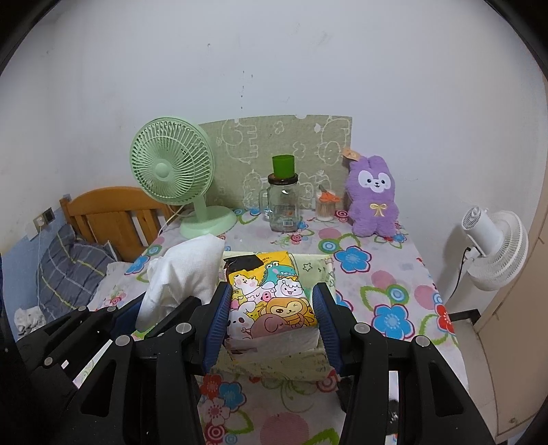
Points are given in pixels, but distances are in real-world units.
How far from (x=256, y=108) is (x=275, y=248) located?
38.5 centimetres

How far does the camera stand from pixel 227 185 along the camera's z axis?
25.52 inches

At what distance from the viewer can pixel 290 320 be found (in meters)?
0.100

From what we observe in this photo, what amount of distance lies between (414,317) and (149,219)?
2.892ft

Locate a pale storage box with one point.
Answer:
(324, 270)

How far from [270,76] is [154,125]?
0.327 metres

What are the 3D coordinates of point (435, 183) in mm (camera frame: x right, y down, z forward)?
(529, -165, 518)

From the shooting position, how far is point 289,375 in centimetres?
21.2

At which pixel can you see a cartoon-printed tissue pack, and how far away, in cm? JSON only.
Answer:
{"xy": [271, 294], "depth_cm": 11.5}

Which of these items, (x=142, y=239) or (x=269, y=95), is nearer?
(x=269, y=95)

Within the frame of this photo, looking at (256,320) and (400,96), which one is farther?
(400,96)

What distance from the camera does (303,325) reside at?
0.323 feet

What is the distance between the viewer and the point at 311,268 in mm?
305

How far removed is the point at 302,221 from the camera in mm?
582

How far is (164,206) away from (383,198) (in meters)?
0.690

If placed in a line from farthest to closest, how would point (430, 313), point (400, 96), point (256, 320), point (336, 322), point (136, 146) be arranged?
point (400, 96)
point (136, 146)
point (430, 313)
point (256, 320)
point (336, 322)

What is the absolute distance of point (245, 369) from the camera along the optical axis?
0.219 m

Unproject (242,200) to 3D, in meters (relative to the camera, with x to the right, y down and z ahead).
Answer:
(-0.096, -0.109, 0.670)

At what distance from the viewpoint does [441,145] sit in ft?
1.476
